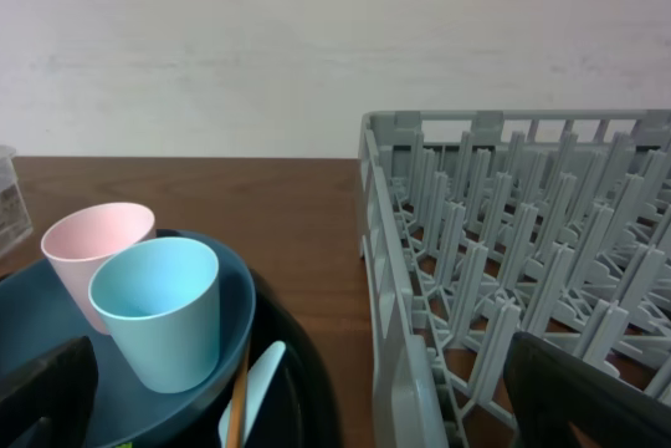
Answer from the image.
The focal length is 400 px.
Operator: If the photo is rotated 90 degrees clockwise, which ends up farther left: the chopstick located at (239,387) or the pinkish cup located at (103,228)? Format: JSON
Robot: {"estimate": "the chopstick"}
Operator: Which way would a fan aimed from the pinkish cup located at (103,228) at the chopstick located at (239,387) push the air, left or right as seen by the camera? Format: JSON
Robot: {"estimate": "right"}
Operator: Turning the photo 90 degrees so its left edge becomes the bottom, would the pinkish cup located at (103,228) be above or below the gripper? Format: JSON
Robot: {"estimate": "below"}
